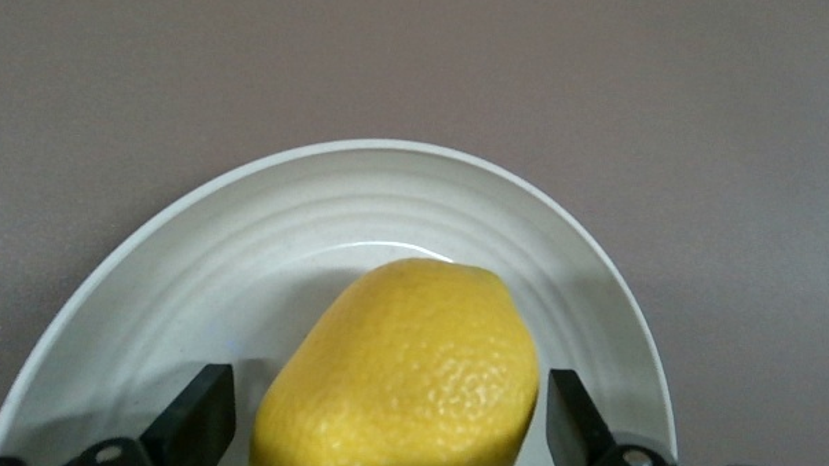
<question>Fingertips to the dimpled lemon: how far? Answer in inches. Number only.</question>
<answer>2.1</answer>
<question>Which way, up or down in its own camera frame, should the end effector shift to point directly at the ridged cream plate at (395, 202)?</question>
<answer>up</answer>
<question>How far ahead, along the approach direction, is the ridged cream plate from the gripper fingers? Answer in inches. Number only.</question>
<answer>0.5</answer>
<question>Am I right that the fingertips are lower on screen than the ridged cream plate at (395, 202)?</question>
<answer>yes</answer>
